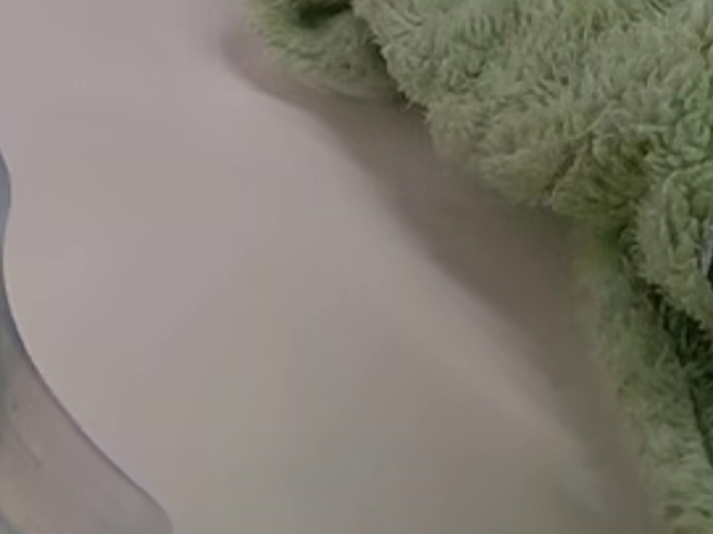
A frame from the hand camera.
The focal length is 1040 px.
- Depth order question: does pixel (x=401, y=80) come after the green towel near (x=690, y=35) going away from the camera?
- yes
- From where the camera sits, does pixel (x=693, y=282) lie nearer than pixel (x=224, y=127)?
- yes
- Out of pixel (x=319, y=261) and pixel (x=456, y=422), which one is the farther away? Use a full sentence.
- In terms of distance to the camera, between pixel (x=319, y=261) and pixel (x=456, y=422) the larger belongs to pixel (x=319, y=261).
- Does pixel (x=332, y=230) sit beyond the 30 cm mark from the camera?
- no
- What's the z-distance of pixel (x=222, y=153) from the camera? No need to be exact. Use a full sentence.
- In camera coordinates, pixel (x=222, y=153) has a depth of 19 cm.
